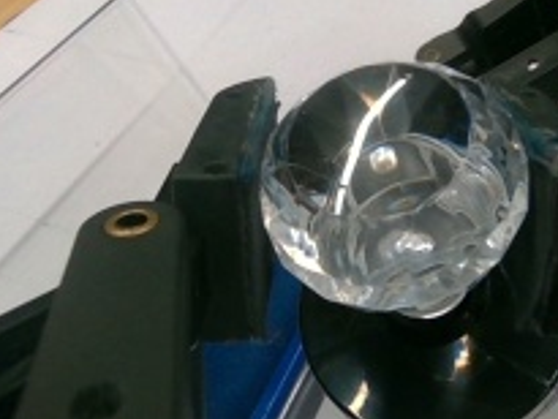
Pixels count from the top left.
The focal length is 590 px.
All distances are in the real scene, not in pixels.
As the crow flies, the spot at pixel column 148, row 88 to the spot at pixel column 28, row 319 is 19.4 cm.
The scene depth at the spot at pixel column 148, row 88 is 25.8 cm.
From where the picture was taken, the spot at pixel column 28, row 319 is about 7.7 cm away.
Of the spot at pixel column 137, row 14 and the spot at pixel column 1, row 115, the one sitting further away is the spot at pixel column 137, row 14.
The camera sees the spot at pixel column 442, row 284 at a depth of 8.3 cm.
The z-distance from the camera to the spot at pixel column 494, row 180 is 8.2 cm.
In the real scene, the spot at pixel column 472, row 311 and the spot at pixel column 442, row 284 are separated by 2.4 cm, point to point.
